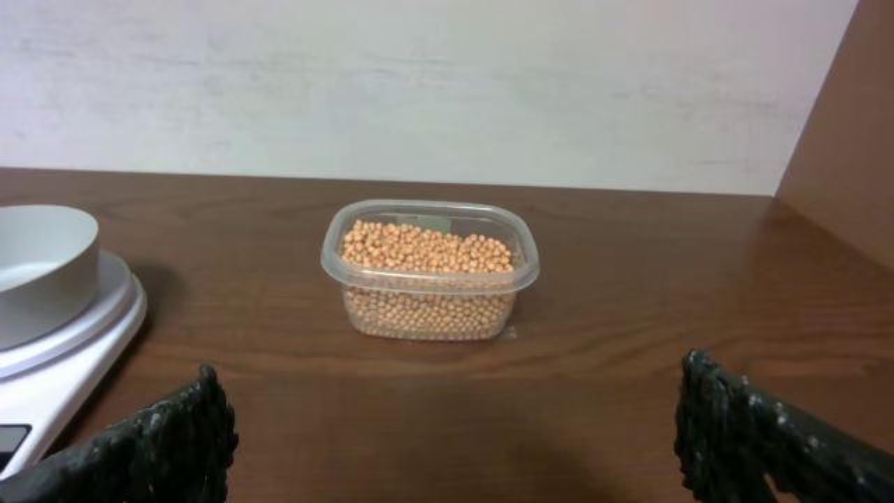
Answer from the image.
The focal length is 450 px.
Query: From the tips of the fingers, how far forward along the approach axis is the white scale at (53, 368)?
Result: 14.5 cm forward.
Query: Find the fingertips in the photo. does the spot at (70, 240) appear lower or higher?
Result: The spot at (70, 240) is higher in the photo.
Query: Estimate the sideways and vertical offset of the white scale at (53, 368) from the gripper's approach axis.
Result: Shift 23.8 cm to the left and 10.8 cm down.
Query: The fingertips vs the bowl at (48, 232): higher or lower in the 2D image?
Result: The fingertips are lower in the 2D image.
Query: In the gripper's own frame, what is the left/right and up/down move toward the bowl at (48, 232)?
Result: To line the gripper up with the bowl at (48, 232) in its own frame, it should move 28.4 cm to the left and 5.1 cm down.
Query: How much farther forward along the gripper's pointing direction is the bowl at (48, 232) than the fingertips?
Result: Looks like 22.3 cm.
